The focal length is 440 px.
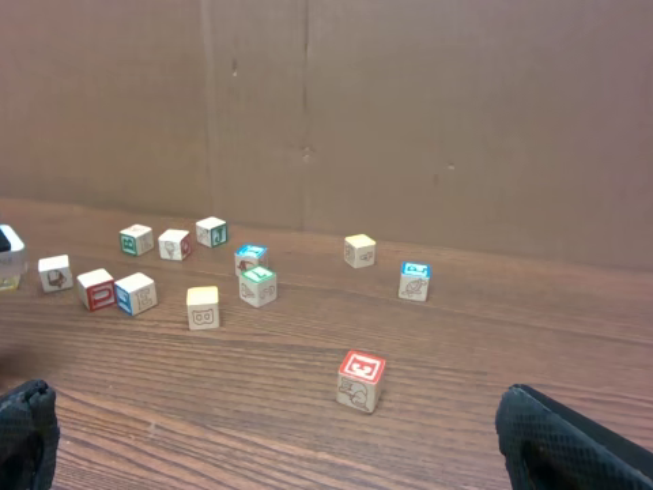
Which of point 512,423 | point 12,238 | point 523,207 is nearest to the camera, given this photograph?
point 512,423

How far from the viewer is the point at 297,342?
41.5 centimetres

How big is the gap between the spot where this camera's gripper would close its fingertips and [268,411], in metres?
0.260

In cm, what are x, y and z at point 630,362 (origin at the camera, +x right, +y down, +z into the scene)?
(26.8, 10.5, 41.4)

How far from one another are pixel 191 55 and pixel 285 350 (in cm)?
42.9

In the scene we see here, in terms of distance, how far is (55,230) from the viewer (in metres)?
0.620

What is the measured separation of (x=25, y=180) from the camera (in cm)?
76.9

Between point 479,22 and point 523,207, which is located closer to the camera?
point 479,22

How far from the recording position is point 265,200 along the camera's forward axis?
65.3 centimetres

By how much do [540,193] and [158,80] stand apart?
1.767ft

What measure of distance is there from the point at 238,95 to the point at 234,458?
1.528ft

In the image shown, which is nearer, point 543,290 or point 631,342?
point 631,342

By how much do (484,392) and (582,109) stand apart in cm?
35.4

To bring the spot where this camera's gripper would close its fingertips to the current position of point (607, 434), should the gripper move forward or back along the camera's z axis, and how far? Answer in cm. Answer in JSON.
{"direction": "back", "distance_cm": 2.0}

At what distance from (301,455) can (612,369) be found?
11.30 inches

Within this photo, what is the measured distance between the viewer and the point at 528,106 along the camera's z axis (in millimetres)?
535

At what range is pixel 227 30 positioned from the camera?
56.5 centimetres

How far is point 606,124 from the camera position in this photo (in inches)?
20.73

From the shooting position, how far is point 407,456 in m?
0.307

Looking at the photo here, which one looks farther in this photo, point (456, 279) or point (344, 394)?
point (456, 279)

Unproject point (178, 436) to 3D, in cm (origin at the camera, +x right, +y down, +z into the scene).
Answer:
(-10.6, 13.7, 30.8)

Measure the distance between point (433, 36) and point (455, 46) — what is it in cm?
2.8

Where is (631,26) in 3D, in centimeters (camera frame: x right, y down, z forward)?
(31.6, -22.7, 48.5)

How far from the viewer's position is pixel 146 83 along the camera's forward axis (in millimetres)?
623

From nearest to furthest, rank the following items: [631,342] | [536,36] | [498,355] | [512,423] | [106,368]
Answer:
[512,423], [106,368], [498,355], [631,342], [536,36]

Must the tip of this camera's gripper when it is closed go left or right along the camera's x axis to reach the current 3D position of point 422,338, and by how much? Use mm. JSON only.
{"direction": "right", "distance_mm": 99}

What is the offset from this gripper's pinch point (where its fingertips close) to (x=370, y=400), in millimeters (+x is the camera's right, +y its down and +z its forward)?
(41, 81, 237)
